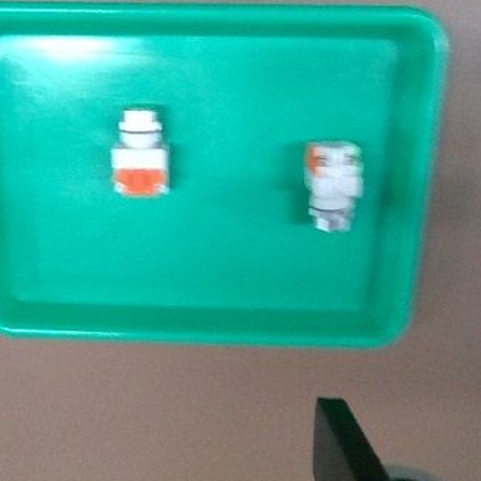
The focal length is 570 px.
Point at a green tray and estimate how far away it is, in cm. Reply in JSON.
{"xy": [208, 269], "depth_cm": 45.9}
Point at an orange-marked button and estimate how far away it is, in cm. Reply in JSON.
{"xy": [140, 154], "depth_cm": 40.0}
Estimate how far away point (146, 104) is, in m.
0.421
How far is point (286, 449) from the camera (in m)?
0.508
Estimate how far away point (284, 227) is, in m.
0.447
